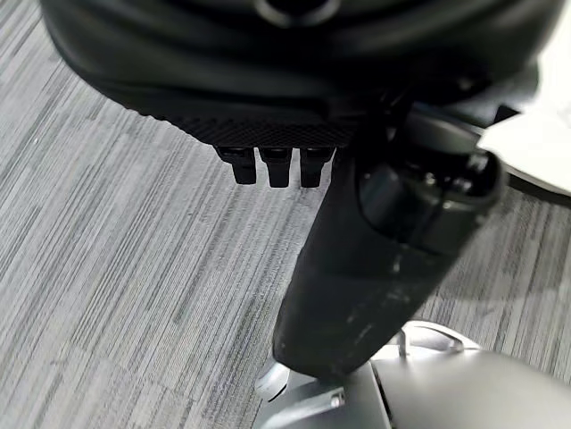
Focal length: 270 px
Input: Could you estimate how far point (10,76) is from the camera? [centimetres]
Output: 77.0 centimetres
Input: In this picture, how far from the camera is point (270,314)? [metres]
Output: 0.598 metres
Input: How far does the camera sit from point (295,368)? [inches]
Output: 4.1 inches
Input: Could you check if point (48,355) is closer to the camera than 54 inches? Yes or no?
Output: Yes
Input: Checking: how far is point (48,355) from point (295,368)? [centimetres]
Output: 76.4 centimetres
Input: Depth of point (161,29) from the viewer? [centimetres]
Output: 4.1 centimetres
